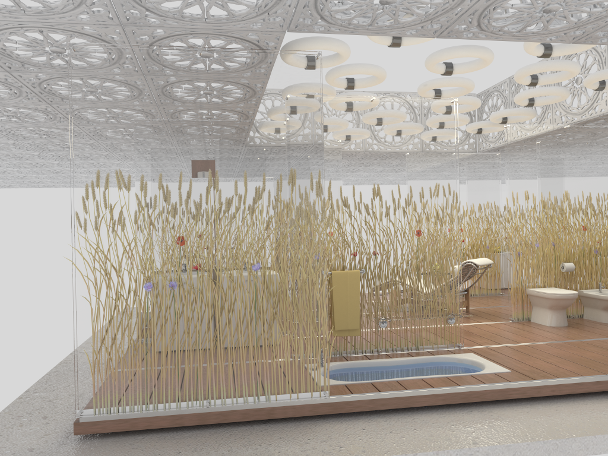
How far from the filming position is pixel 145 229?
3727mm

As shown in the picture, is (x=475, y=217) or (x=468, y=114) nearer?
(x=475, y=217)

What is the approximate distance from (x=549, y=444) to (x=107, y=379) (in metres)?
3.03

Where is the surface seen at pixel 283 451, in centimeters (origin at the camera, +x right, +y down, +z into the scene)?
(-13, 145, 342)

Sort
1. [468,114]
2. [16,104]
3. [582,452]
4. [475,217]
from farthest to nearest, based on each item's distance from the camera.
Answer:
[468,114] > [475,217] > [16,104] > [582,452]

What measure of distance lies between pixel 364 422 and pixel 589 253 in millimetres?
4806

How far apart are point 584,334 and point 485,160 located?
4302mm

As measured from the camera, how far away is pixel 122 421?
371 centimetres

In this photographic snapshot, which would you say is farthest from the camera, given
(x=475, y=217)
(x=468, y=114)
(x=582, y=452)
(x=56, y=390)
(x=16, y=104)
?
(x=468, y=114)

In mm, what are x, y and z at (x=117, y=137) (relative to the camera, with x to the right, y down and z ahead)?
(-1313, -637, 3702)

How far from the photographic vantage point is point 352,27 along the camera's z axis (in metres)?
3.97

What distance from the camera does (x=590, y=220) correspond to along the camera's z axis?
23.3 feet

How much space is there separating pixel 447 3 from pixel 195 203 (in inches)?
88.3

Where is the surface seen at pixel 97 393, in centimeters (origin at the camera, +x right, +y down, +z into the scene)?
(-144, 116, 366)

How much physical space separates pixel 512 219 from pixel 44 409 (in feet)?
18.9

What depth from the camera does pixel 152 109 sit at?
3.74m

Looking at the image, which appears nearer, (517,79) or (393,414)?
(393,414)

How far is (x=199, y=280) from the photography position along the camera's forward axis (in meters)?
3.79

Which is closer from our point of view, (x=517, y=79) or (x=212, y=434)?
(x=212, y=434)

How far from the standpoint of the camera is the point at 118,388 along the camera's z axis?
145 inches

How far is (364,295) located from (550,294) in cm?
270

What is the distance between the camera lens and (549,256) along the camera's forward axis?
276 inches

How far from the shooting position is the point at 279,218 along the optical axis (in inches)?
153
